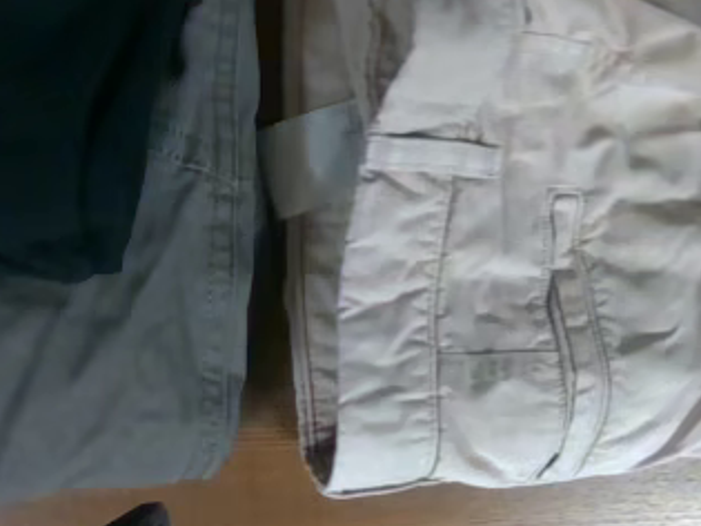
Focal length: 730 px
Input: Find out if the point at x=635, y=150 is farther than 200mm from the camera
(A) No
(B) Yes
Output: (B) Yes
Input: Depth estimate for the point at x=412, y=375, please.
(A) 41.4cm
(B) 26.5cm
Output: (B) 26.5cm
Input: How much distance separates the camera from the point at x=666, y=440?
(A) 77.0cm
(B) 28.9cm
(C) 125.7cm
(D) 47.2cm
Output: (B) 28.9cm
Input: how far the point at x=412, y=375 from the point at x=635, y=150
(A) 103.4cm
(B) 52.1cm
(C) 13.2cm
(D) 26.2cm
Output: (C) 13.2cm
